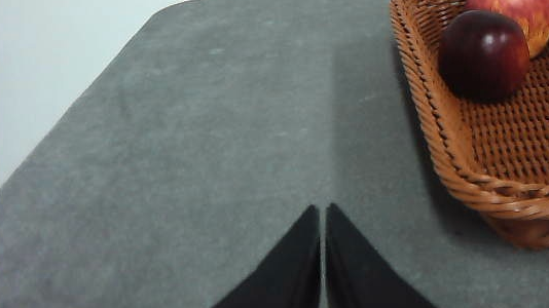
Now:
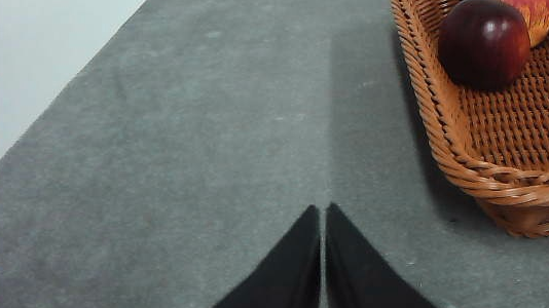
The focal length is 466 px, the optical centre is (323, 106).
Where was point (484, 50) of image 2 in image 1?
[484, 63]
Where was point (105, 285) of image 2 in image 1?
[112, 305]
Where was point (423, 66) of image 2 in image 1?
[423, 80]
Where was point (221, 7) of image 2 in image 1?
[223, 24]
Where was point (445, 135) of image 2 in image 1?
[446, 148]
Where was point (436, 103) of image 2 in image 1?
[437, 117]
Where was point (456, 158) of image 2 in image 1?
[458, 172]
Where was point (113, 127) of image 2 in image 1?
[118, 146]
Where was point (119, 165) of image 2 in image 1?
[125, 184]
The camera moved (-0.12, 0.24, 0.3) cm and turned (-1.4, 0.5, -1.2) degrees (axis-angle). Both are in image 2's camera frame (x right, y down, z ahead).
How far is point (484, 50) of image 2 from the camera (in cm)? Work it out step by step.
In image 1: (484, 63)
Lens distortion: small
Without the rotation = (484, 63) rotated by (1.4, -0.5, 1.2) degrees = (481, 55)
Parallax in y = 55 - 50 = 5 px, too small to triangulate
Depth: about 32.2 cm
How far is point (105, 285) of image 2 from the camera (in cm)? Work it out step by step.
In image 1: (112, 305)
Lens distortion: small
Without the rotation = (112, 305) rotated by (1.4, -0.5, 1.2) degrees = (105, 288)
Parallax in y = 288 - 285 = 3 px, too small to triangulate
Depth: about 26.3 cm
